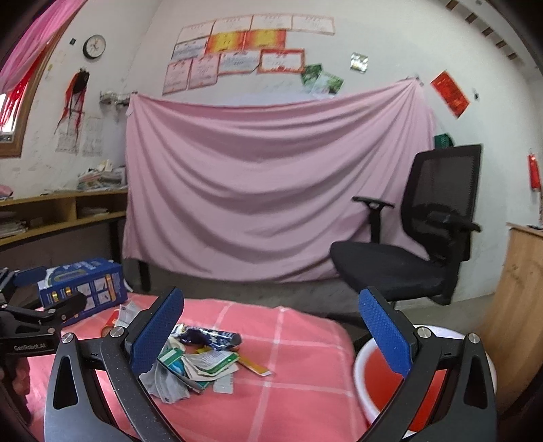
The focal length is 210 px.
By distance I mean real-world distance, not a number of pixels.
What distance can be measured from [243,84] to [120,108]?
3.286 ft

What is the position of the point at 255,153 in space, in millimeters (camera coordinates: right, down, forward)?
(-76, -384, 1047)

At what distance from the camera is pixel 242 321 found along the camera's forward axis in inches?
13.59

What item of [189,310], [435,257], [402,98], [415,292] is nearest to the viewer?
[189,310]

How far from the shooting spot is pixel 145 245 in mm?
1100

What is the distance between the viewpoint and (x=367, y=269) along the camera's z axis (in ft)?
1.923

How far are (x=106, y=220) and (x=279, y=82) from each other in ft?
4.089

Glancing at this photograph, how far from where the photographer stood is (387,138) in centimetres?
95.1

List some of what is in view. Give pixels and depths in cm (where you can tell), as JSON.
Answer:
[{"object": "wooden cabinet", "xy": [516, 292]}, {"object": "black office chair", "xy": [396, 269], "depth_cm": 57.0}, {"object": "pink sheet", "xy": [272, 184], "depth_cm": 103.9}, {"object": "grey wrapper", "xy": [166, 384], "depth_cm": 16.2}, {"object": "blue packet", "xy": [212, 337], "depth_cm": 22.4}]

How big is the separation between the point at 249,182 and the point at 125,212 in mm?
778

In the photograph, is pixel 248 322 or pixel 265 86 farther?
pixel 265 86

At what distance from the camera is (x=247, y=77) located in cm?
101.4

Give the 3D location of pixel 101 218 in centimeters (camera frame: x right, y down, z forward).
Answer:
(-87.9, -4.3, 83.2)

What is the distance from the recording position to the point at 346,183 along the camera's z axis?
40.24 inches

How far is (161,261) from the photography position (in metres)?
1.118

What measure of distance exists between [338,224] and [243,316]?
0.812 metres

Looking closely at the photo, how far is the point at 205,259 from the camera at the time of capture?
43.86 inches

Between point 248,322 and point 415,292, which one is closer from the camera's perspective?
point 248,322
